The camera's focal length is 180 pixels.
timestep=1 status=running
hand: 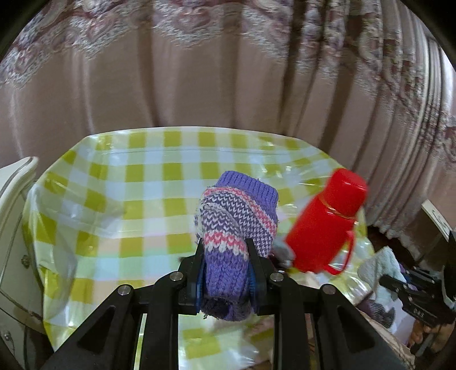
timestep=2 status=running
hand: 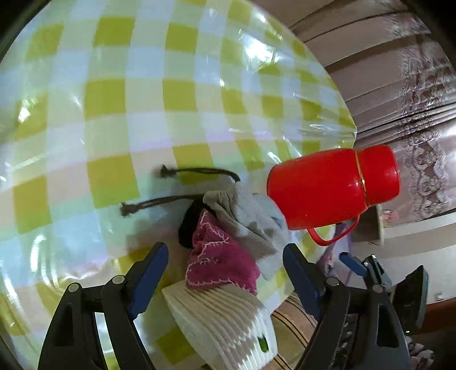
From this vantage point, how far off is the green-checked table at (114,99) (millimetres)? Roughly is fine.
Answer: 163mm
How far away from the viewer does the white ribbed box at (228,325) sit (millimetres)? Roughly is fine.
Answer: 99mm
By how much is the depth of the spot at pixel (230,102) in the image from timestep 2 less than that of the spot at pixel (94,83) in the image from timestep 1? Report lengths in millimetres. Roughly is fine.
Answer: 43mm
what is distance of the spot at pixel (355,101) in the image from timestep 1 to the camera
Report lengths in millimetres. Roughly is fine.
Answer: 528mm
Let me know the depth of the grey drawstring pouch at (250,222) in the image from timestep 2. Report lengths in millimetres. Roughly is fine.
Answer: 190mm
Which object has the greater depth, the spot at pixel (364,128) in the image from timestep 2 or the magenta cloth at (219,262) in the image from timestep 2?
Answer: the spot at pixel (364,128) in the image from timestep 2
